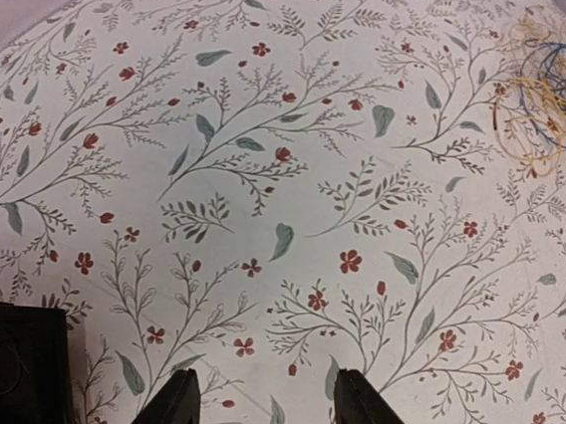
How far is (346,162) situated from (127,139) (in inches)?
6.99

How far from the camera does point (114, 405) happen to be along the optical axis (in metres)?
0.196

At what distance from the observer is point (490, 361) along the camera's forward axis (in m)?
0.212

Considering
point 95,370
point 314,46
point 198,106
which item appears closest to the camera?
point 95,370

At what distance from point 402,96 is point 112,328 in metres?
0.300

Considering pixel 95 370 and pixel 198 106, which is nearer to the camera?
pixel 95 370

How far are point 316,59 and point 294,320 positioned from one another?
0.220 meters

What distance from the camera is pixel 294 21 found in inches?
11.70

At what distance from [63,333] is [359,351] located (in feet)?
0.654

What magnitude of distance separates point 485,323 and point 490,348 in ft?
0.068

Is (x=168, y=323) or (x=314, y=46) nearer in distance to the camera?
(x=168, y=323)

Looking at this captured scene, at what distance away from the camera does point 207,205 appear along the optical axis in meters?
0.241

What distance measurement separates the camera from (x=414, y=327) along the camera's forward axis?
0.220 meters

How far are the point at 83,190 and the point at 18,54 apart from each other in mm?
235

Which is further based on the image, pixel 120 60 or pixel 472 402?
pixel 120 60

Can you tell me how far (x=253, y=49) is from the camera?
285 millimetres

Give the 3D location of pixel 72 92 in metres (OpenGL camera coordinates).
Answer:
(-0.202, 0.117, -0.270)

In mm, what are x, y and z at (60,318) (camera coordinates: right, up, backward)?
(-146, -71, -183)

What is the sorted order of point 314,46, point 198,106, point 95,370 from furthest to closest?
1. point 314,46
2. point 198,106
3. point 95,370

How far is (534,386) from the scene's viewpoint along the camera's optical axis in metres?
0.205

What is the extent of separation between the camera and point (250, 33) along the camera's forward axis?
291mm

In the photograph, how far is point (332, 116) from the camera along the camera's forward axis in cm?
26.5

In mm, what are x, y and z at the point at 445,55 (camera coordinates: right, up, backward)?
(167, 158, -293)
